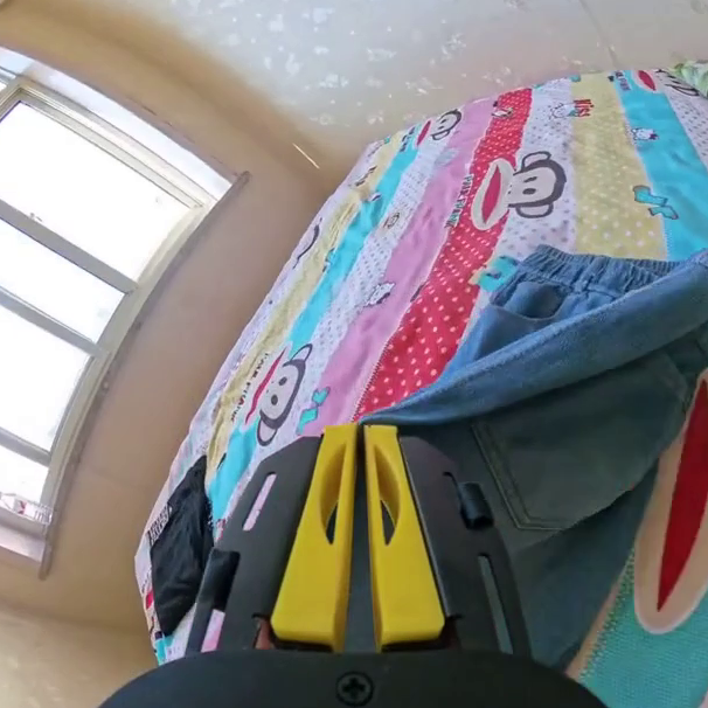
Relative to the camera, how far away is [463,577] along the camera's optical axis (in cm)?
5.6

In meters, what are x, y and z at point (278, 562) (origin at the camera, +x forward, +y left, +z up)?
(0.061, 0.017, -0.045)

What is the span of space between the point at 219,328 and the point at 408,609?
1.294 metres

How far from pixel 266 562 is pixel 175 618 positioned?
25.69 inches

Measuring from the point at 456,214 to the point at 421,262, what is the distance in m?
0.119

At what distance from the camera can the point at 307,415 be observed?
1.659 feet

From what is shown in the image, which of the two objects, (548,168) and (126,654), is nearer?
(548,168)

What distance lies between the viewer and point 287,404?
560 millimetres

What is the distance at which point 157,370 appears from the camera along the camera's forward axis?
1096mm

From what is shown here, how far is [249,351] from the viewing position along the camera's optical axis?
0.783 m

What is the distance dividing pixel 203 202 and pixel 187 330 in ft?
2.089

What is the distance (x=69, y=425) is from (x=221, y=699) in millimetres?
1480

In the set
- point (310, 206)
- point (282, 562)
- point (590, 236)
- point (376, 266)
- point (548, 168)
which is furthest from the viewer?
point (310, 206)

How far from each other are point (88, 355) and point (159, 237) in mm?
594

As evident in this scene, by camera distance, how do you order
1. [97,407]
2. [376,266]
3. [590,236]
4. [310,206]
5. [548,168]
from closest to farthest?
1. [590,236]
2. [548,168]
3. [376,266]
4. [97,407]
5. [310,206]

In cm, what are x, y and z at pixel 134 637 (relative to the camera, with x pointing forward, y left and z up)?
(90.8, 105.0, -121.8)

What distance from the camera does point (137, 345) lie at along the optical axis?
1.059m

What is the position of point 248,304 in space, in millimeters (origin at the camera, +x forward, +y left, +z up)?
(1287, 418, 209)

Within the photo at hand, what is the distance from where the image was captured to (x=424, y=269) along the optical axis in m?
0.510

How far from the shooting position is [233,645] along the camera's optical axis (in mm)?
42

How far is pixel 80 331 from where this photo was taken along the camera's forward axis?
1086 mm

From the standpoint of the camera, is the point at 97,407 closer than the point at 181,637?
No

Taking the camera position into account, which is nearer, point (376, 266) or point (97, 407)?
point (376, 266)
